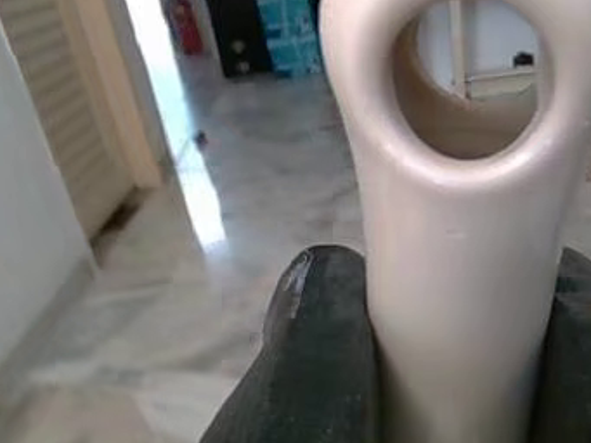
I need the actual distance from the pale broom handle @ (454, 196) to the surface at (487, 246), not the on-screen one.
0.6 cm
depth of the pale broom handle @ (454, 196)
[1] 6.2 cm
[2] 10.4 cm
[1]
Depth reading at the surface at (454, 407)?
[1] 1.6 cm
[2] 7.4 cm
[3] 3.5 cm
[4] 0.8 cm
[2]
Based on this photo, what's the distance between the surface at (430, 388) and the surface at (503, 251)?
1.8 cm
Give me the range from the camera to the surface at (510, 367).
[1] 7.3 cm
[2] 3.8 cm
[1]
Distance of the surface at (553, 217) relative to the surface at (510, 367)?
1.8 cm
